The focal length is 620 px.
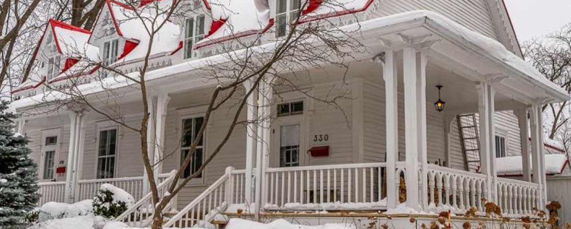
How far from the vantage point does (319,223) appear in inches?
392

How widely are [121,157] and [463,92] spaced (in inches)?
365

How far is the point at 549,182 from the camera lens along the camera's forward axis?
14249mm

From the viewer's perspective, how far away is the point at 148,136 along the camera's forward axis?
1365 centimetres

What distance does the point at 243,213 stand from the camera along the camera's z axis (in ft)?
35.4

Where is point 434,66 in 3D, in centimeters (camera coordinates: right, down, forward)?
(266, -84, 1126)

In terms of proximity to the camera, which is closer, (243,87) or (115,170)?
(243,87)

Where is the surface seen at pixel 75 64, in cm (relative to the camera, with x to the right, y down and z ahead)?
(-550, -130, 1614)

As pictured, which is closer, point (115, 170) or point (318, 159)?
point (318, 159)

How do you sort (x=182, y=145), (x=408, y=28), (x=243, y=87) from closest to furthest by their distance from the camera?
(x=408, y=28)
(x=243, y=87)
(x=182, y=145)

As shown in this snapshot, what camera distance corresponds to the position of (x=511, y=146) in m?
19.6

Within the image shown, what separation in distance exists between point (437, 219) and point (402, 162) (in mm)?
971

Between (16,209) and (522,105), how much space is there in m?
10.6

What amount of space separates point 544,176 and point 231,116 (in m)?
7.03

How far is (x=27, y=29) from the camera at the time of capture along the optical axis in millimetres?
23359

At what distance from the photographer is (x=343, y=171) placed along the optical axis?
10293 mm

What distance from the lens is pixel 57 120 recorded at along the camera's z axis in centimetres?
1786

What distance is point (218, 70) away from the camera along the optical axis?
11.3 metres

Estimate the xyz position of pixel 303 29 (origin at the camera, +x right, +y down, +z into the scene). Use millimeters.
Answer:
(266, -1266, 9349)

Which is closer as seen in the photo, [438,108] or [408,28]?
[408,28]

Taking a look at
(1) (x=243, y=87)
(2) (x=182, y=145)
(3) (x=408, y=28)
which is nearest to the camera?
(3) (x=408, y=28)

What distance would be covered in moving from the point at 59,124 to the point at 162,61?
16.1ft

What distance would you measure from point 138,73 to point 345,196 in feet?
22.1
